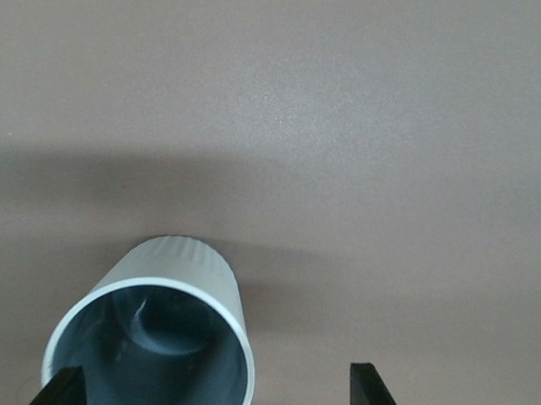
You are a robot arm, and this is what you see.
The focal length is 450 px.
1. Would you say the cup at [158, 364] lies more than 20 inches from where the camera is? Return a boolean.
false
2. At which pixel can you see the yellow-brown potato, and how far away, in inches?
not in view
